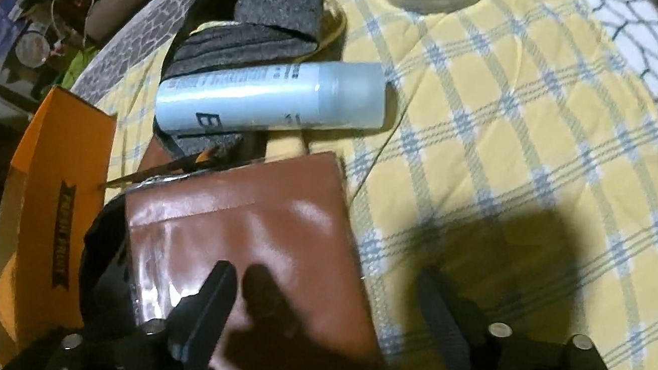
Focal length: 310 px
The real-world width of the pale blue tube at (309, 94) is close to 32mm.
